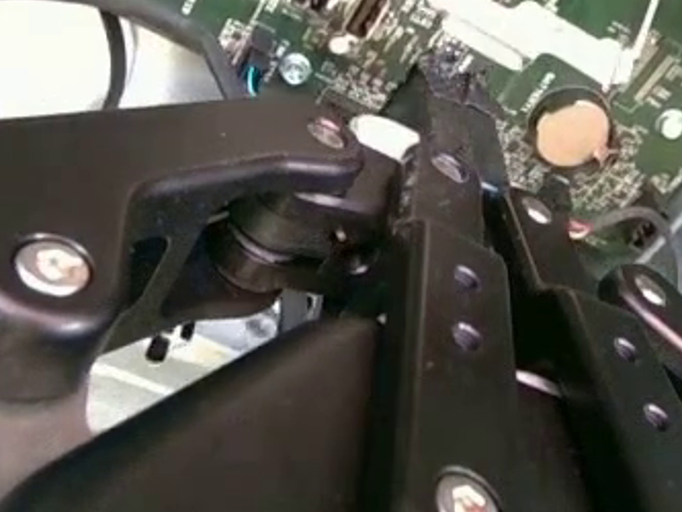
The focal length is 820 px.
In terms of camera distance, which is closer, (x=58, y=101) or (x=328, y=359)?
(x=328, y=359)

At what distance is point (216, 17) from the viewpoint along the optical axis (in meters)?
0.198

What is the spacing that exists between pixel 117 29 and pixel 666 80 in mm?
142

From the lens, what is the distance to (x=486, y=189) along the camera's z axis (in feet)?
0.431

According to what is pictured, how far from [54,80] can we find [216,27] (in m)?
0.056

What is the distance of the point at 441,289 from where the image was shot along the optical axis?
0.290ft

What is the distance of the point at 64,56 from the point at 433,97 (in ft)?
0.396

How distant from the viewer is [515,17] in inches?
5.75

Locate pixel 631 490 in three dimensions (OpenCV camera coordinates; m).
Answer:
(0.027, 0.021, 0.076)

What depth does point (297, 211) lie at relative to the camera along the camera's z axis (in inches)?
4.26

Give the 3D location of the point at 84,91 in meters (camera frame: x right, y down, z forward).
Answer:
(-0.072, -0.046, 0.228)

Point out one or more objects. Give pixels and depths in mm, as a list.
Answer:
- cpu cover [492,19]: 144 mm
- coin battery [572,132]: 208 mm

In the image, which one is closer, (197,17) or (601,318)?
(601,318)

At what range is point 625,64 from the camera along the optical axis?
15.1cm

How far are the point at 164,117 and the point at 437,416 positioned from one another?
51 millimetres

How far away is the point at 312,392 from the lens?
7.7 centimetres

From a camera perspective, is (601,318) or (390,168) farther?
(390,168)

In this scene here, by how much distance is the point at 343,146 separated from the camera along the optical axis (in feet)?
0.378
